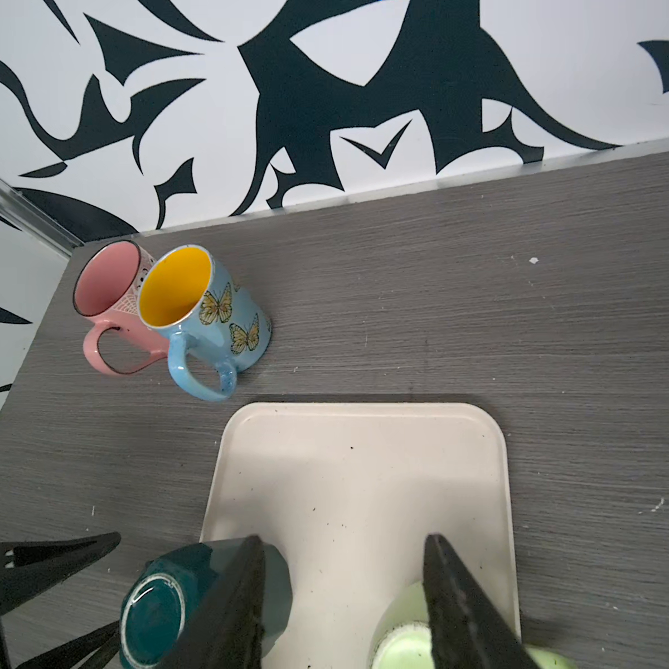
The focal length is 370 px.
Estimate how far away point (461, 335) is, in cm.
36.0
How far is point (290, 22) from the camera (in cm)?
35.6
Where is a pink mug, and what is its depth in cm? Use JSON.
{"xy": [117, 268], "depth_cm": 41.4}
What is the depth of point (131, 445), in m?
0.438
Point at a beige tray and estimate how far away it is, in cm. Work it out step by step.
Position in the image: (337, 479)
Opposite edges: (201, 536), (512, 536)
Size in pixels = 512 - 201 = 311 px
Real size ≈ 27.4 cm
Depth = focal length × real size / size in pixels = 370 × 27.4 / 311 = 32.6 cm
